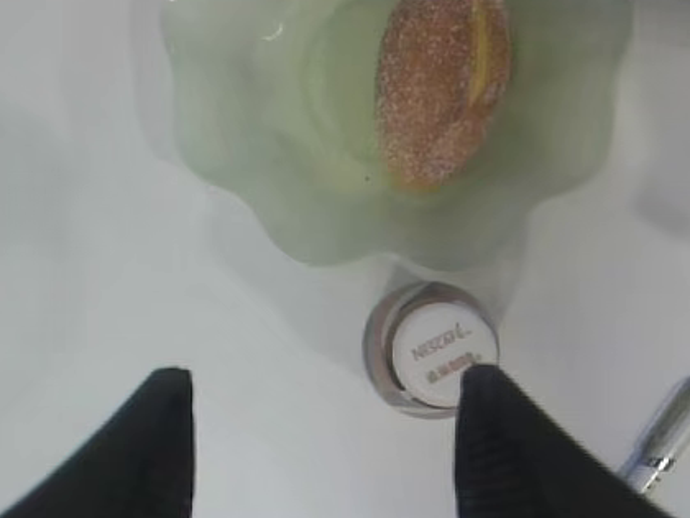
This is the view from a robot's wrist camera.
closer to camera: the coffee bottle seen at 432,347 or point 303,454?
The coffee bottle seen at 432,347 is in front.
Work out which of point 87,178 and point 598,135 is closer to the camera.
The closer one is point 598,135.
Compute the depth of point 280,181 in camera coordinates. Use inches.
Point 280,181 sits about 15.6 inches away.
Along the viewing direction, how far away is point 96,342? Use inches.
16.6 inches.
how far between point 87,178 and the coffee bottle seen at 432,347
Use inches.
Somewhere around 10.0 inches.
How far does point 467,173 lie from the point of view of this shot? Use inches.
Approximately 16.1 inches.
